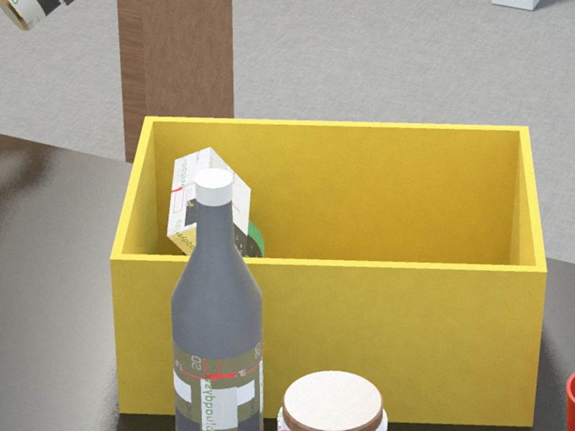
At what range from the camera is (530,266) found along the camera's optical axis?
1.55m

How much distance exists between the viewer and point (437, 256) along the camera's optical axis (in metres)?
1.84

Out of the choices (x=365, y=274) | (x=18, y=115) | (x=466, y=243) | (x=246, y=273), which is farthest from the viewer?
(x=18, y=115)

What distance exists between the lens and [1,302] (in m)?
1.80

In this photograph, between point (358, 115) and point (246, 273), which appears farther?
point (358, 115)

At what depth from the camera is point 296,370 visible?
5.295 feet

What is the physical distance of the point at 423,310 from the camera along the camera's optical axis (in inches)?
61.90

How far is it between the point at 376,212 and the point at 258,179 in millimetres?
125

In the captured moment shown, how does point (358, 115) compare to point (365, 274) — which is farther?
point (358, 115)

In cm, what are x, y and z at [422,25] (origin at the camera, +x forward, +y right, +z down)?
(375.9, 28.4, -40.0)

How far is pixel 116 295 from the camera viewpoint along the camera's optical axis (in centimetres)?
158.1

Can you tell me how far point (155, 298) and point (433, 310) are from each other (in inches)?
9.68

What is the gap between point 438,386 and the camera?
161.5cm

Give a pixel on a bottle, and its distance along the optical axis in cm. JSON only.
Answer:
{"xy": [217, 322], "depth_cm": 145.0}

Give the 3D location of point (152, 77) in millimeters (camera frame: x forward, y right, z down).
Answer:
(2994, -227, -231)

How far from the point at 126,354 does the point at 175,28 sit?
149.4cm

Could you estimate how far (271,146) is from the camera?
5.847 feet

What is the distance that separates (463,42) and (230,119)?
77.84 inches
